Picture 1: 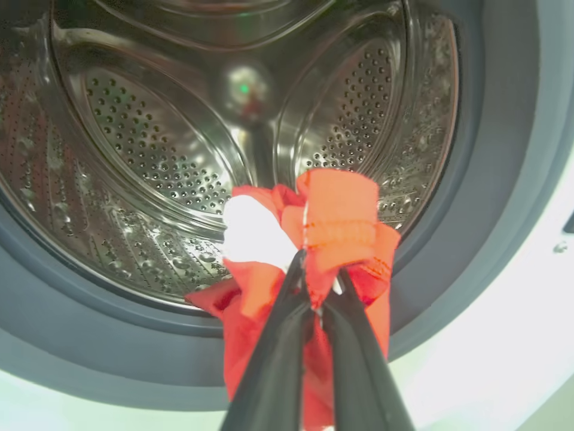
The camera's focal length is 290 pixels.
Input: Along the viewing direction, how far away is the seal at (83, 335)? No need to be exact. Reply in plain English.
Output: Approximately 194 millimetres.
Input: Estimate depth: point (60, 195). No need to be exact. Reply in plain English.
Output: Somewhere near 395 millimetres.
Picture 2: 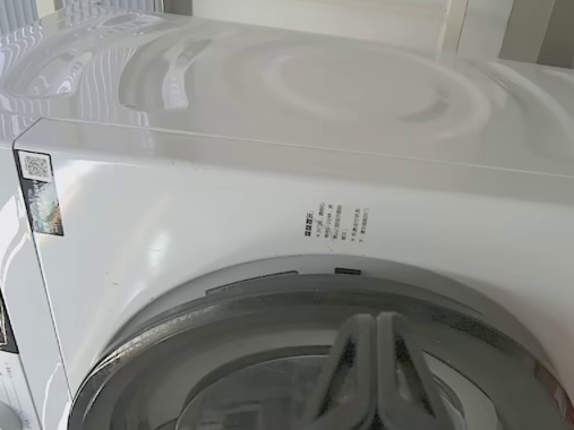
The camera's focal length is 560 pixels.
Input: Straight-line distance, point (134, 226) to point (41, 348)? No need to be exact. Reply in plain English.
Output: About 161 millimetres, straight-line.
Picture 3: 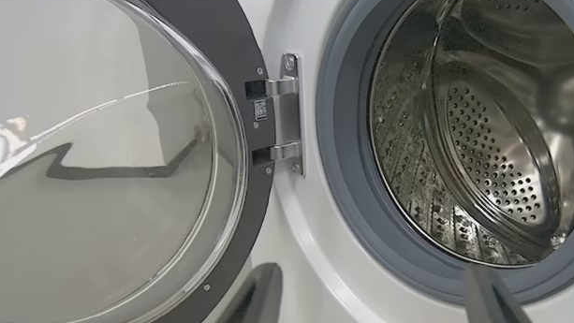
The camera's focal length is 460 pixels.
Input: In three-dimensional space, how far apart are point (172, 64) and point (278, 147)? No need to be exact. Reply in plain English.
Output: About 148 millimetres apart.
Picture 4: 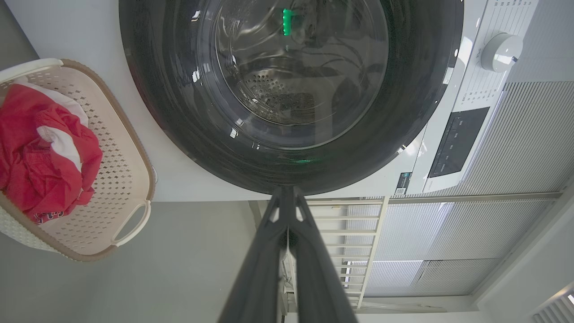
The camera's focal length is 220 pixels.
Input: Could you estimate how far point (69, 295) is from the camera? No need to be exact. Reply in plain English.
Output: Point (69, 295) sits about 450 millimetres away.
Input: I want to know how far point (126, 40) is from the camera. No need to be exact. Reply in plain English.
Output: Roughly 310 millimetres.
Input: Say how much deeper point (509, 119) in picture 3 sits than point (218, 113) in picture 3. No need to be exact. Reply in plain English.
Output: Around 217 millimetres deeper.
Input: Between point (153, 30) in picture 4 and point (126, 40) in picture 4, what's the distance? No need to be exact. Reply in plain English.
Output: Roughly 42 millimetres.
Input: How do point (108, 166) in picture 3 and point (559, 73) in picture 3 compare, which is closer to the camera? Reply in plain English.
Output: Point (108, 166) in picture 3 is nearer.
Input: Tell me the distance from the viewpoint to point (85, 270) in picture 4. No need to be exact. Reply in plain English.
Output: That's 495 millimetres.
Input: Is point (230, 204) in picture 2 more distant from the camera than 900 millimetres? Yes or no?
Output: no
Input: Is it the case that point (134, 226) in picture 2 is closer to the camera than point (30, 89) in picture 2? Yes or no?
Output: yes
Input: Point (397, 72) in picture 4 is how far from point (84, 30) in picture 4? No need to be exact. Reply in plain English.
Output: That's roughly 506 millimetres.
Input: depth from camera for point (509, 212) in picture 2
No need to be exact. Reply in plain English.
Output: Somewhere near 412 millimetres.
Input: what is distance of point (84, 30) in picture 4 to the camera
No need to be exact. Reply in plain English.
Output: Point (84, 30) in picture 4 sits about 330 millimetres away.
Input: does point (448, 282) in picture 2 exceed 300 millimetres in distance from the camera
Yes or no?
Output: yes
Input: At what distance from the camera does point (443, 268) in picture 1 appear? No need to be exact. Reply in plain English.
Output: Its depth is about 182 millimetres.
